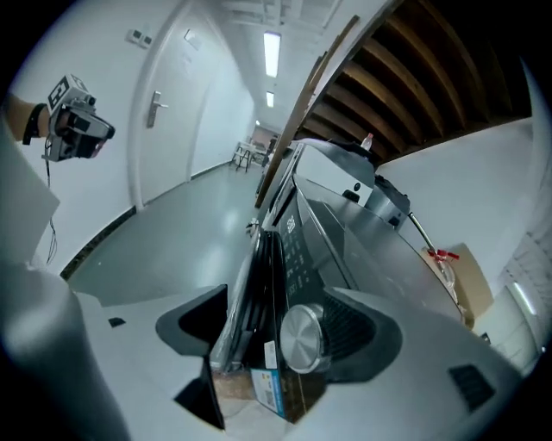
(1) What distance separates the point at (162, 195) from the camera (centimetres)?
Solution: 126.1 centimetres
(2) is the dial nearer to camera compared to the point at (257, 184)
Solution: yes
